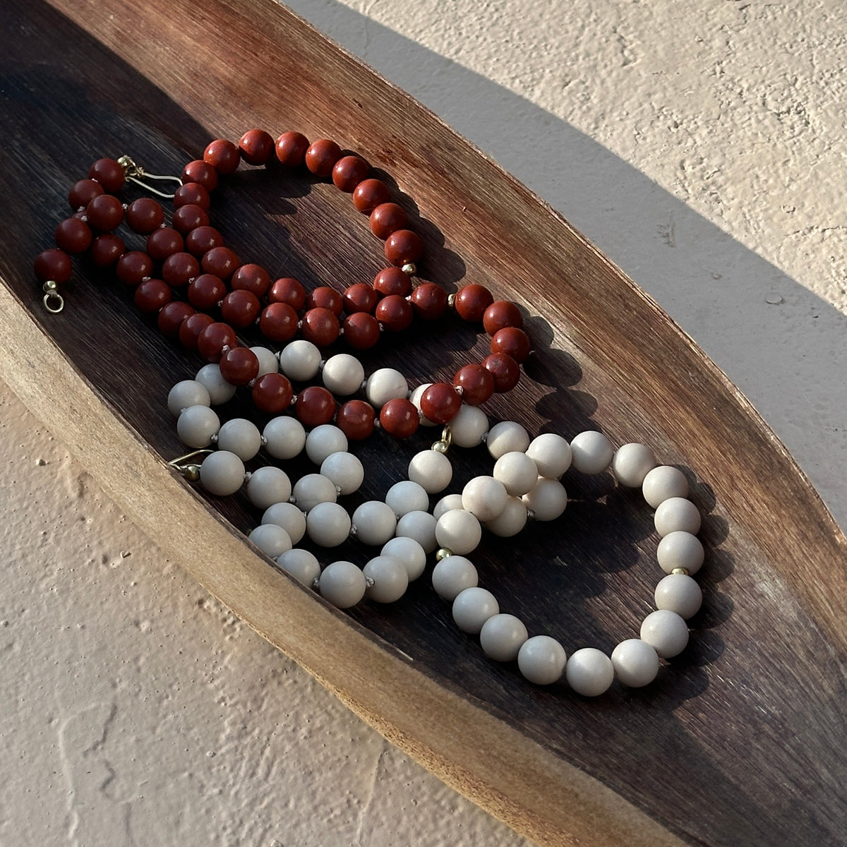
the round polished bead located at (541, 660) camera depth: 31 centimetres
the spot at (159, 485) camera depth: 30 centimetres
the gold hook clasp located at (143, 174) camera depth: 39 centimetres
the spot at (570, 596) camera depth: 33 centimetres
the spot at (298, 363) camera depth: 36 centimetres
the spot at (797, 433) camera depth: 37 centimetres
